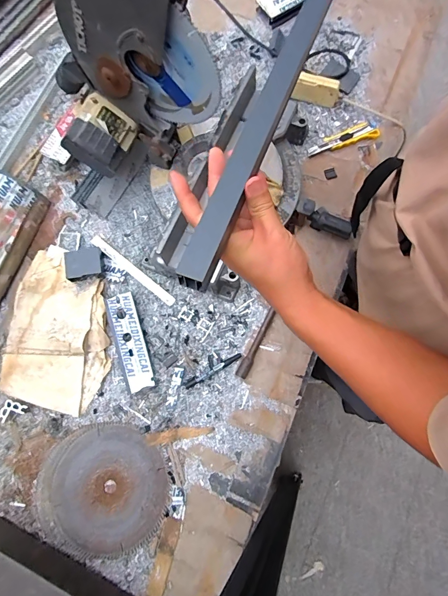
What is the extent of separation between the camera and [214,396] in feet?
2.377

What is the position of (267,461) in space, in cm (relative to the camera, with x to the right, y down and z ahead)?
(8.5, 31.9, 67.6)

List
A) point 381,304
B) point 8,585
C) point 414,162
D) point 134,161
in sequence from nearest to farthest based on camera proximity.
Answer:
point 414,162
point 381,304
point 8,585
point 134,161

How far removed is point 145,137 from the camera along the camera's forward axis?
2.274 ft

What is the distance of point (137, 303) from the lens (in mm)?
785

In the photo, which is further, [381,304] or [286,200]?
[286,200]

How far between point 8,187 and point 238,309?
553 mm

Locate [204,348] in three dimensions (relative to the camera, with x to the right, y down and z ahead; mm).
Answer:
(-40, 109, 749)

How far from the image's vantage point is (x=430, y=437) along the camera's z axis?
0.966ft

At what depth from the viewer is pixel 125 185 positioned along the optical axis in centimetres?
83.7

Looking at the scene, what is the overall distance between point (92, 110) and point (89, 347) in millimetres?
466

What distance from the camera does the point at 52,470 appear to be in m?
0.728

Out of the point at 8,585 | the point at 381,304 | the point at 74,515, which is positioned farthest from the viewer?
the point at 74,515

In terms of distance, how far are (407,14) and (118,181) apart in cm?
90.2

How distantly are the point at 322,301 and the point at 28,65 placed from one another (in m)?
1.026

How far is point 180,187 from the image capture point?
0.362 meters

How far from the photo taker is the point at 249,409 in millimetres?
708

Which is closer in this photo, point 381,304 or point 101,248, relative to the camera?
point 381,304

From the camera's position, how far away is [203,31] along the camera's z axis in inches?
36.91

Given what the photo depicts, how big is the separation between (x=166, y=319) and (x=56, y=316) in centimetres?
24.2

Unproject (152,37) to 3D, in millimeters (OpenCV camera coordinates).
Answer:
(-97, -356, 485)

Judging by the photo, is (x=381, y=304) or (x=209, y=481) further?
(x=209, y=481)

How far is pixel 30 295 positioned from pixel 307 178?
0.685 meters
